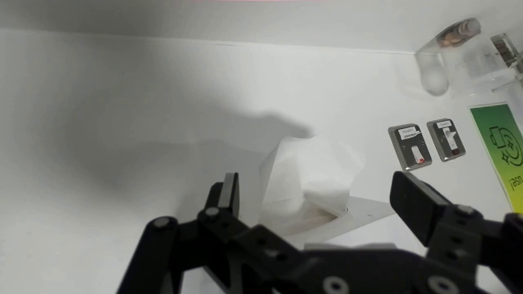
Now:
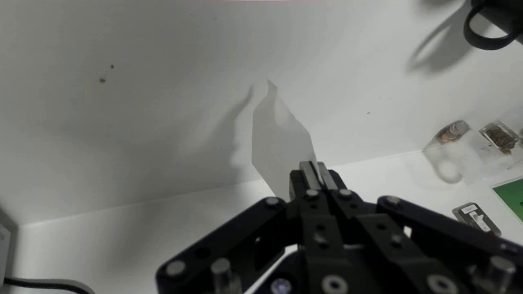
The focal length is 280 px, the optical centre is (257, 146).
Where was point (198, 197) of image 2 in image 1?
[124, 47]
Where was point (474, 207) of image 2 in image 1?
[449, 123]
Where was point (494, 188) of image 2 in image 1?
[471, 109]
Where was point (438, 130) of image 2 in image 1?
[443, 28]
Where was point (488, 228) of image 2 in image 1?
[456, 146]
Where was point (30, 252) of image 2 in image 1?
out of view
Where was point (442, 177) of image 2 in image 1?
[426, 88]
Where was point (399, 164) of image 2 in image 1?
[387, 64]
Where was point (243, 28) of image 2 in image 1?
out of view
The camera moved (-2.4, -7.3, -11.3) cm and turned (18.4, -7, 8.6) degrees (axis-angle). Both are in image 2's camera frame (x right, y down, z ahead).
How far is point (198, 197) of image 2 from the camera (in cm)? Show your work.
In image 1: (124, 47)
Lens distortion: small
Without the rotation = (124, 47) rotated by (-18.4, 7, -8.6) degrees = (163, 159)
Disparity in y = 159 - 197 = -38 px
Pixels from centre = 159 - 146 = 13 px
Depth = (focal length · move down - pixels from centre · move ahead) / disparity = (280 · (-7.3) - 13 · (-11.3)) / (-38) = (-2044 - (-146.9)) / (-38) = -1897.1 / (-38) = 49.9 cm
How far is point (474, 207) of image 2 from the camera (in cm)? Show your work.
In image 1: (449, 123)
Lens distortion: small
Without the rotation = (449, 123) rotated by (-18.4, 7, -8.6) degrees = (507, 181)
Disparity in x = 507 - 474 = 33 px
Pixels from centre = 507 - 257 = 250 px
Depth = (focal length · move right - pixels from centre · move ahead) / disparity = (280 · (-2.4) - 250 · (-11.3)) / 33 = (-672 - (-2825)) / 33 = 2153 / 33 = 65.2 cm
